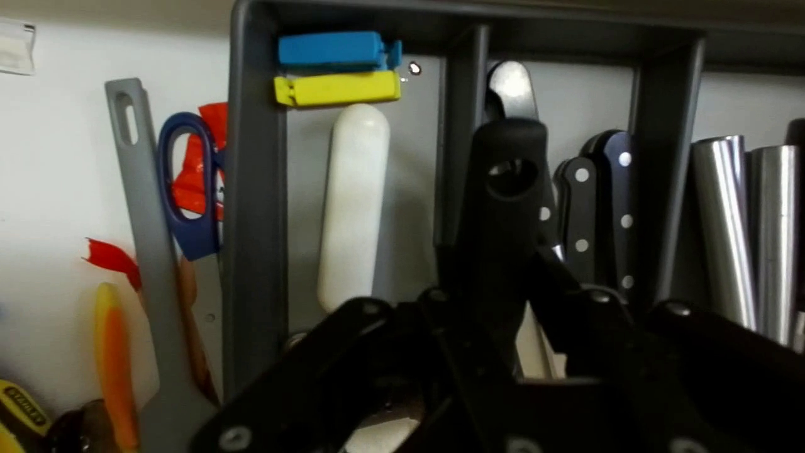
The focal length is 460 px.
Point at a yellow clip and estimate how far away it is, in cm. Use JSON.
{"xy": [359, 87], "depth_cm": 23.6}
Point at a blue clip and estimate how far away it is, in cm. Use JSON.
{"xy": [344, 51], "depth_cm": 21.9}
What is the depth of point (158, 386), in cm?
28.3
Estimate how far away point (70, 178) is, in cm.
26.4
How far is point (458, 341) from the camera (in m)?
0.10
